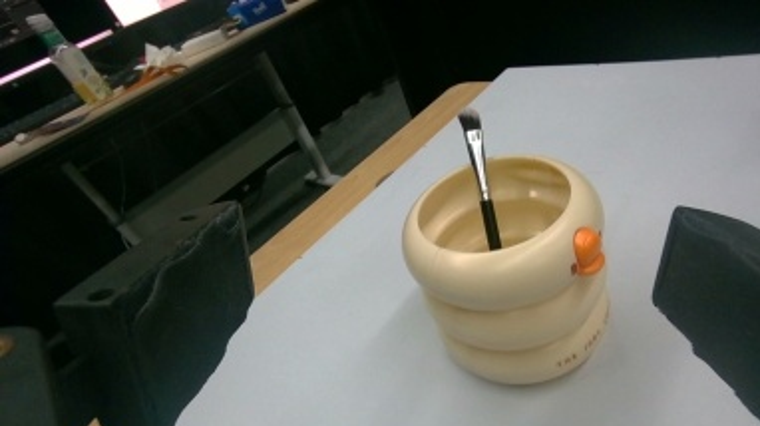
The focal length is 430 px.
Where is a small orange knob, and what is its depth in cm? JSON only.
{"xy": [589, 251], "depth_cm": 18.6}
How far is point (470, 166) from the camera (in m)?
0.250
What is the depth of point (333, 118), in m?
2.482
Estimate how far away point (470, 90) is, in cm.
64.6
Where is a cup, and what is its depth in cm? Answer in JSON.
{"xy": [508, 273], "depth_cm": 18.9}
